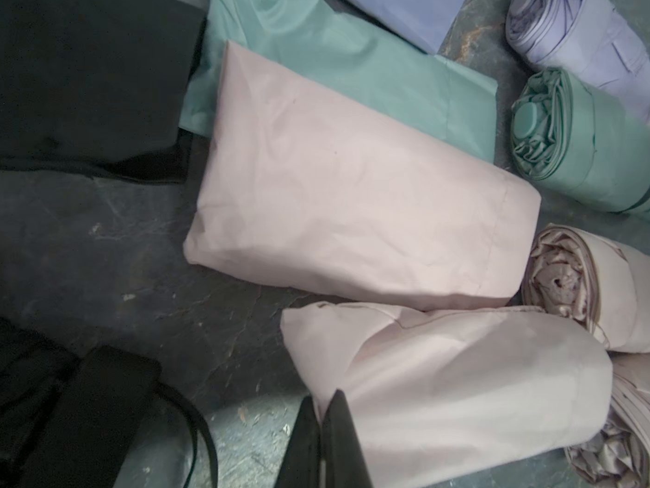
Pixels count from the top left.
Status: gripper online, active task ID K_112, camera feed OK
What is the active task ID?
K_112
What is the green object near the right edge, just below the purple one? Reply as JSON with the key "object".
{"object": "folded umbrella"}
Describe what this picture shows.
Rolled-up folding umbrellas and fabric pouches in pink, green and purple lie on a dark, scuffed surface, with black items on the left and dark gripper tips at the bottom.
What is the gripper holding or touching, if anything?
The gripper's tips are at the open end of the lower pale pink fabric pouch.
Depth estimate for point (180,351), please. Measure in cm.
12.7 centimeters.
